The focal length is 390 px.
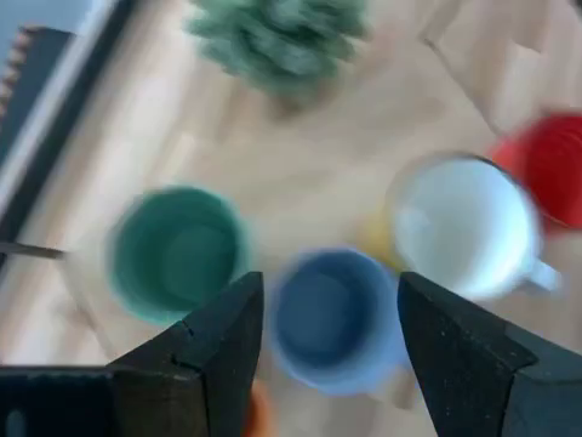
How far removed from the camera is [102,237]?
335mm

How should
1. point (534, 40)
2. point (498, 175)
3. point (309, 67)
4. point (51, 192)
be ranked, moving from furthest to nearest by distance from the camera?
point (534, 40) → point (51, 192) → point (309, 67) → point (498, 175)

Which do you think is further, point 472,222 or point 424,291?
point 472,222

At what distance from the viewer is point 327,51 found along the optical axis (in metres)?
0.329

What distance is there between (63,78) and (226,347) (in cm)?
42.4

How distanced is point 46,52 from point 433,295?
52.2cm

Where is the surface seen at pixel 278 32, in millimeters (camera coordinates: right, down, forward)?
(-10, -146, 309)

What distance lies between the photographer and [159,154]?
398 millimetres

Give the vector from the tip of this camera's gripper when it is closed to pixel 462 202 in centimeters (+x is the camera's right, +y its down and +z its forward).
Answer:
(9.6, -3.0, 13.6)

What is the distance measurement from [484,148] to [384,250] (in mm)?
186

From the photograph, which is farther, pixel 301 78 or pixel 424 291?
pixel 301 78

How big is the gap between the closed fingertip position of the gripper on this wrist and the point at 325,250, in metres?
0.139

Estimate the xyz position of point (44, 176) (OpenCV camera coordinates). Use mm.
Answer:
(-237, -40, 381)

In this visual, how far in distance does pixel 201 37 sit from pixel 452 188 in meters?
0.245

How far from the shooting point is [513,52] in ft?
1.466

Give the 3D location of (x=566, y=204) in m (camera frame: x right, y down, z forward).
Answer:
(0.205, -0.010, 0.284)

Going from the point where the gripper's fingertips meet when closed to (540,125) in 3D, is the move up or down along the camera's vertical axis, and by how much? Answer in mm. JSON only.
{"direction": "up", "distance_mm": 85}

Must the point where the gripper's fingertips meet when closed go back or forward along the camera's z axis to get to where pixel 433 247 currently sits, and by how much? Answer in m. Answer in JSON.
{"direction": "forward", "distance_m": 0.127}

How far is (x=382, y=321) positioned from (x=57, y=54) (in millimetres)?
450

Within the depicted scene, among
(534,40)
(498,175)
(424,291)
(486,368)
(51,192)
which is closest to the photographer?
(486,368)

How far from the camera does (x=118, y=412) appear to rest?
35 mm

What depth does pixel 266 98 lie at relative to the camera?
416mm

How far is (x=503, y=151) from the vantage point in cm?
29.3

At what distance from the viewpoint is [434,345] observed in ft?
0.269

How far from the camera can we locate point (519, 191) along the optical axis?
24.2cm

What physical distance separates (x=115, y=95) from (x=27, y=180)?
0.390ft

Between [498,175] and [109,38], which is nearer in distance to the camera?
[498,175]
